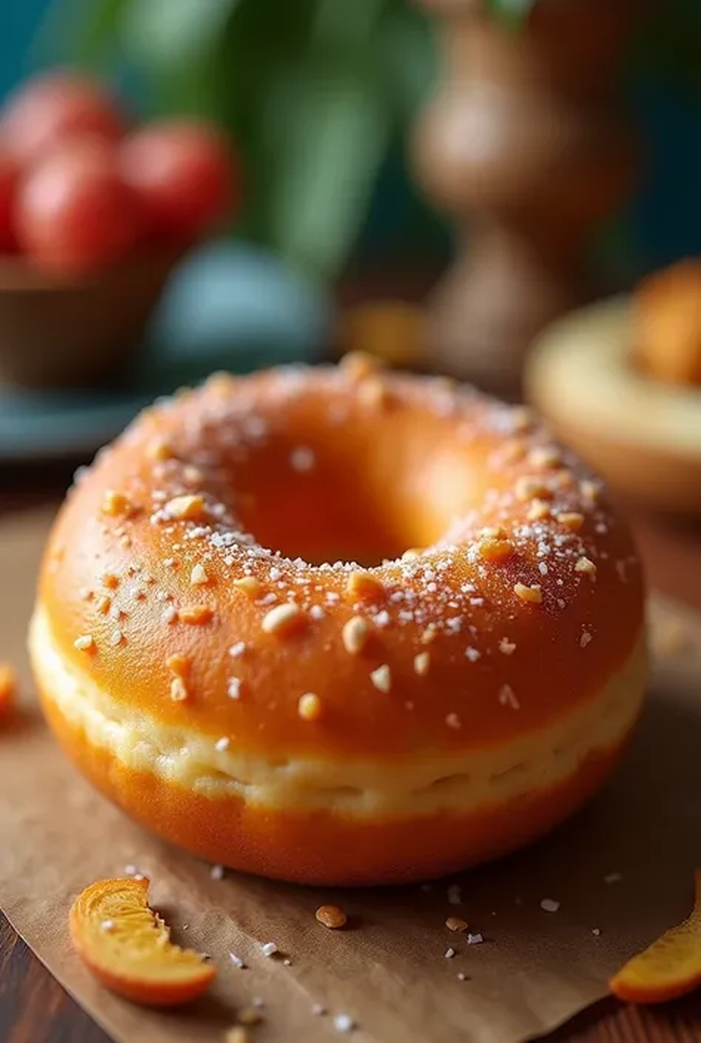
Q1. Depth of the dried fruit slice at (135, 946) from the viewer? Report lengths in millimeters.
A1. 300 mm

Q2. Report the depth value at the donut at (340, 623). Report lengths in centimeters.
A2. 30.8 cm

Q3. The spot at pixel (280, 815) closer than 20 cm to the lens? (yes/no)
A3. no

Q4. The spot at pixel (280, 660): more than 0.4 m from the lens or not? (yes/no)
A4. no

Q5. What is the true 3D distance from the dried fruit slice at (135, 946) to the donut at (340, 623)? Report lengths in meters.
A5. 0.056 m

